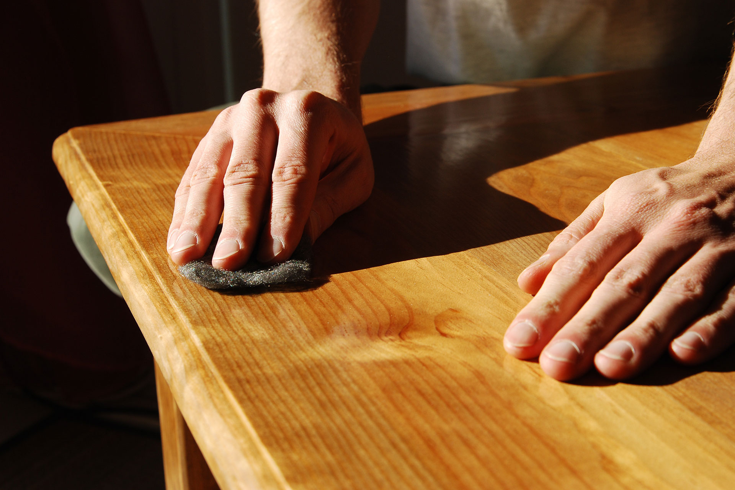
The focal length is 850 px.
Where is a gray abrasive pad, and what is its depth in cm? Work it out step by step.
Position in the image: (250, 270)
Opposite edges: (182, 274), (311, 265)
Size in the image = sqrt((311 - 182)**2 + (274 - 265)**2) = 129 px
Actual size ~ 8.0 cm
Depth = focal length * actual size / size in the image = 850 * 8.0 / 129 = 52.7 cm
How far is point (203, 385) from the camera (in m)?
0.444
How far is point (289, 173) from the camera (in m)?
0.565
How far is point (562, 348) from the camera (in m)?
0.459
